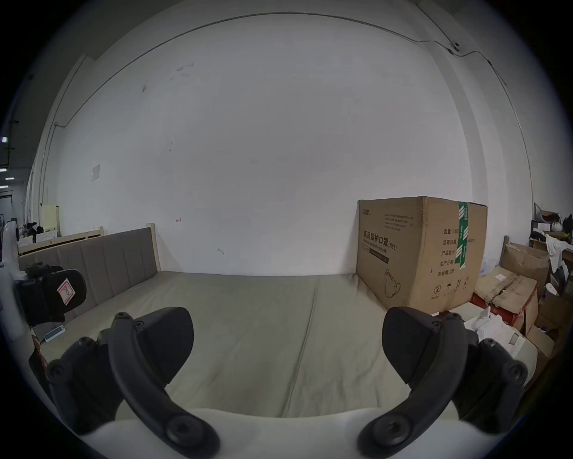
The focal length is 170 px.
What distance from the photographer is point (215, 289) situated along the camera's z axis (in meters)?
0.879

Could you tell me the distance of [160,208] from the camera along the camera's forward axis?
3.484ft

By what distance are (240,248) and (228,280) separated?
228 millimetres

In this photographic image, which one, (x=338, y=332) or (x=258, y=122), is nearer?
(x=338, y=332)

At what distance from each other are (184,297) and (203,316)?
236 mm

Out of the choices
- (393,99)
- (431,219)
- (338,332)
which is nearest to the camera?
(431,219)

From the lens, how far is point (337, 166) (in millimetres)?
1003

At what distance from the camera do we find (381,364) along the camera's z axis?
342 mm

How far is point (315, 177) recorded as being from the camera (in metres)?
1.020

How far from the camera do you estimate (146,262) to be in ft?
3.083

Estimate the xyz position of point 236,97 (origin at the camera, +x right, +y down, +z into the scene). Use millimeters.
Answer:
(-358, -948, 943)

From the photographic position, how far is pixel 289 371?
36.6 cm

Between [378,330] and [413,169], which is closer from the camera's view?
[378,330]

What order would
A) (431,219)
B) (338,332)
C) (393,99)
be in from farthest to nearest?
(393,99), (338,332), (431,219)

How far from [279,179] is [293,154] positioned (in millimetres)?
183

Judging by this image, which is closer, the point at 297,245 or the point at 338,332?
the point at 338,332

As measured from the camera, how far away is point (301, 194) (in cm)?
103.8

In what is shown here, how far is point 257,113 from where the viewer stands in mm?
963

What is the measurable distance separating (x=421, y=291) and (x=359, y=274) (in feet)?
1.822

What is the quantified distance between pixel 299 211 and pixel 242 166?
18.27 inches

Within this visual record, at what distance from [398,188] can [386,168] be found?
16.1cm

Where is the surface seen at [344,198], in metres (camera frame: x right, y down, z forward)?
(0.370, -0.198, 1.034)

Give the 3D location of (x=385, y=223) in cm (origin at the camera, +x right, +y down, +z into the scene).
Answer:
(46.9, -2.9, 71.6)
